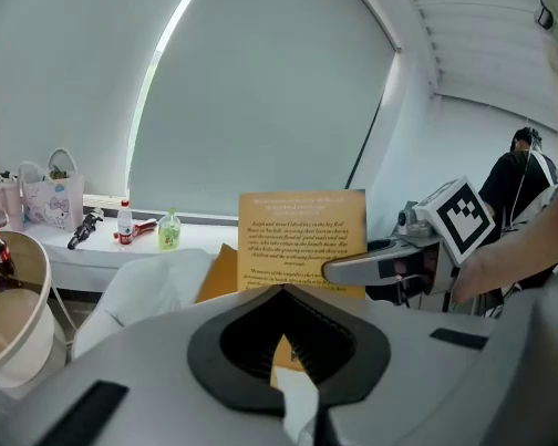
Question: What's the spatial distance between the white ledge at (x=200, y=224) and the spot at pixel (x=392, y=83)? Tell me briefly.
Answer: 221.4 cm or so.

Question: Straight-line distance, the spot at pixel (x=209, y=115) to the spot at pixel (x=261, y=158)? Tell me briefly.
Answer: I get 40.5 cm.

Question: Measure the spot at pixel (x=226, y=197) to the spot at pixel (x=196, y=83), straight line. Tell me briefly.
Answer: ~65.6 cm

